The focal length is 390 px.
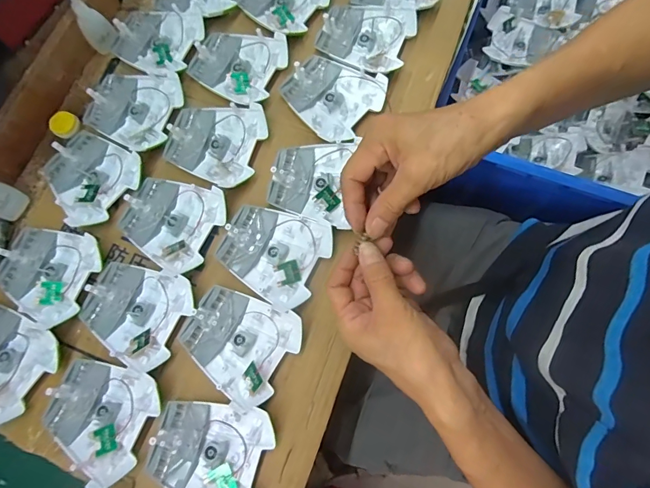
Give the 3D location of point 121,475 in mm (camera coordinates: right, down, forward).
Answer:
(-184, 209, 349)

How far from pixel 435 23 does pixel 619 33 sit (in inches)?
9.00

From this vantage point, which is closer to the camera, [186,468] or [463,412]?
[463,412]

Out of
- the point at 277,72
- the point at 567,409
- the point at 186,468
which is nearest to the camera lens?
the point at 567,409

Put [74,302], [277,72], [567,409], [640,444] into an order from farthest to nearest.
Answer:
[277,72] → [74,302] → [567,409] → [640,444]

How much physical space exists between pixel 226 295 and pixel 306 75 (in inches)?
10.69

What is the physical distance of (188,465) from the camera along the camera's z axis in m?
0.36

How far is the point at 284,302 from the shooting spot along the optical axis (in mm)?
387

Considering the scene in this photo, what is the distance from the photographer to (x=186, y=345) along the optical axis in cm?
38.4

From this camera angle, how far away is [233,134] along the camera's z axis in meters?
0.45

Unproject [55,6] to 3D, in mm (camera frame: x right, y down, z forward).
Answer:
(-315, -278, 450)

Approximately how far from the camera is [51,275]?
0.41 metres

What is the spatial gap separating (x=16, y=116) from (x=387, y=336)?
0.48 meters

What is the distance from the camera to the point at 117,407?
374mm

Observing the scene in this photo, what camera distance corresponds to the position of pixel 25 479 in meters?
0.38

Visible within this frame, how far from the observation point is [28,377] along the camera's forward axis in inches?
15.17

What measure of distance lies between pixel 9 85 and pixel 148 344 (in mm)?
343

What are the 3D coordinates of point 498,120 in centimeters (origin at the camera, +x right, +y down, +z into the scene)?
(12.5, -8.9, 27.8)

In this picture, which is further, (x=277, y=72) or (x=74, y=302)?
(x=277, y=72)

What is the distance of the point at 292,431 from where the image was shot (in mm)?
366

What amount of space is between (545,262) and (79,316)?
1.579 feet

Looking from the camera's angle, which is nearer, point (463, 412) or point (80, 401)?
point (463, 412)

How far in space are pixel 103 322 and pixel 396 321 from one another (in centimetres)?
30.2
